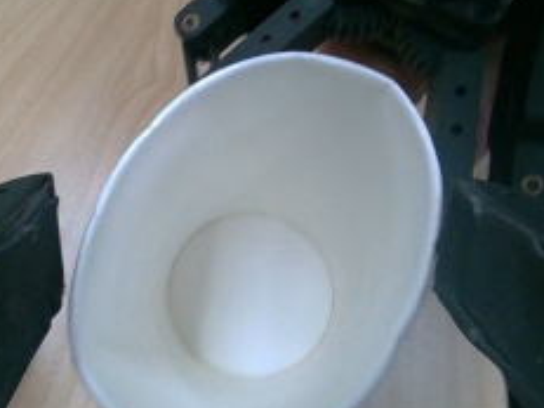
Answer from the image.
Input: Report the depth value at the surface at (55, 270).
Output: That's 0.098 m.
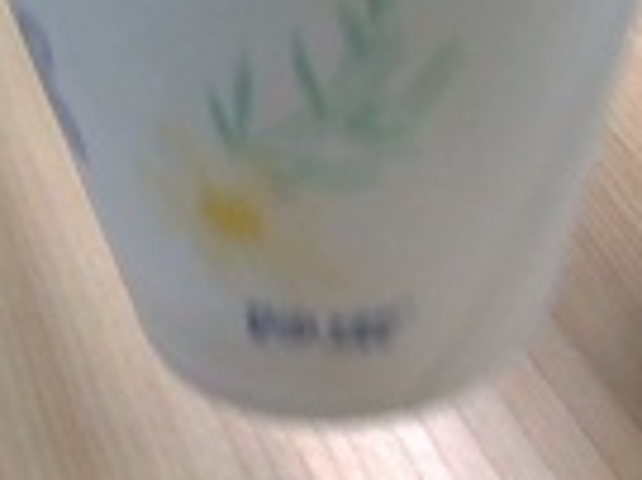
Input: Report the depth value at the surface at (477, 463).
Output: That's 0.200 m.
